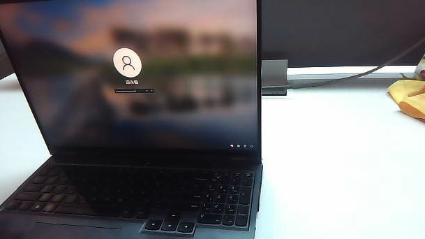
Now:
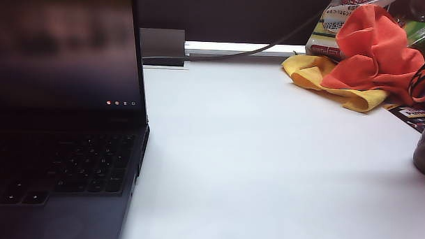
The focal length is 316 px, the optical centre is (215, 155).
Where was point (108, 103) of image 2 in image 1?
[231, 145]
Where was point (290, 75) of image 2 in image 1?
[398, 103]
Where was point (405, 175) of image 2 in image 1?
out of view
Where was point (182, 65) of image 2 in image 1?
[285, 93]
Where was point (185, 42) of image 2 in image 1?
[288, 70]
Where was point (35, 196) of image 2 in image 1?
[186, 226]
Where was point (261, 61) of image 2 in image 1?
[366, 84]
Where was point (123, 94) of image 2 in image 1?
[244, 138]
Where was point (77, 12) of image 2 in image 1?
[213, 80]
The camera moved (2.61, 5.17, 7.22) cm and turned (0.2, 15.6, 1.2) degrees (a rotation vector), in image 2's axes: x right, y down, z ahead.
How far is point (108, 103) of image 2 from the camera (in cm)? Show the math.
Match in image 1: (231, 145)
Lens distortion: small
Without the rotation = (231, 145) rotated by (-0.2, -15.6, -1.2) degrees = (144, 146)
Shift in y = 146 - 103 = 43 px
Pixels from centre = 146 - 155 = -9 px
Depth = (focal length × move down - pixels from centre × move ahead) / shift = (316 × 5.17 - (-9) × 7.22) / 43 = (1633.72 - (-64.98)) / 43 = 1698.7 / 43 = 39.5 cm
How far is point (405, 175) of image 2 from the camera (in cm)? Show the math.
Match in image 1: out of view, so can't triangulate
Depth by eye ≈ 37.9 cm
